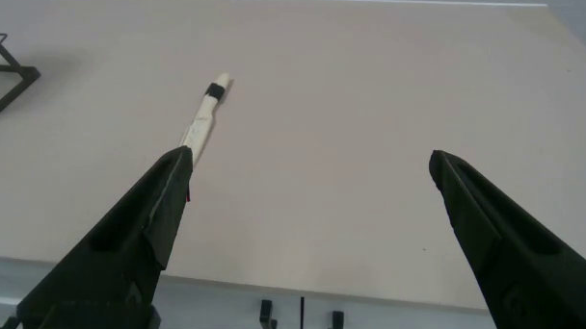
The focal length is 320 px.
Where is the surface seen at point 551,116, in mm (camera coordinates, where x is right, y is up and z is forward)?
(317, 59, 388)

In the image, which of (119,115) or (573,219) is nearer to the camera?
(573,219)

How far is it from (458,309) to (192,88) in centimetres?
40.4

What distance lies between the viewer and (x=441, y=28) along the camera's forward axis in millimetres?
523

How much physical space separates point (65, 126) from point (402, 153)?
1.385 ft

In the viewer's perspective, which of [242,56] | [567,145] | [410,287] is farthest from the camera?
[242,56]

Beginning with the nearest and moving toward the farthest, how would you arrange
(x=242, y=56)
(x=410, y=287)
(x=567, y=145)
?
(x=410, y=287), (x=567, y=145), (x=242, y=56)

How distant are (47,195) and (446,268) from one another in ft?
1.352

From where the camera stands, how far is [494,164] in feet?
1.137

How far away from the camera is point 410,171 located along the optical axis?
0.345 m

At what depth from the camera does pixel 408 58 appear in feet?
1.553

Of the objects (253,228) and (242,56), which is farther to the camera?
(242,56)

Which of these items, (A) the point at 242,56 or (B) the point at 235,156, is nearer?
(B) the point at 235,156

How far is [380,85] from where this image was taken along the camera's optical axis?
43.5 centimetres

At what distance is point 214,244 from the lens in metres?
0.300

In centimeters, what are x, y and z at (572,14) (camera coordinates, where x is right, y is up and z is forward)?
(47.5, 25.5, 54.0)

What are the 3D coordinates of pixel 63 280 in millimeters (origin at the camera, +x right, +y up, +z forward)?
(-48, -24, 65)

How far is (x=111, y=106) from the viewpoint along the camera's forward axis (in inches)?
16.70

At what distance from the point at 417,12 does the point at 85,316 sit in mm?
638

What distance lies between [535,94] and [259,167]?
1.219 ft

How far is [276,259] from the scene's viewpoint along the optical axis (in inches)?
11.40

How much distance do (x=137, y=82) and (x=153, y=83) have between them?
2.5 cm

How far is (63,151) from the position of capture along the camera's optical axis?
377mm
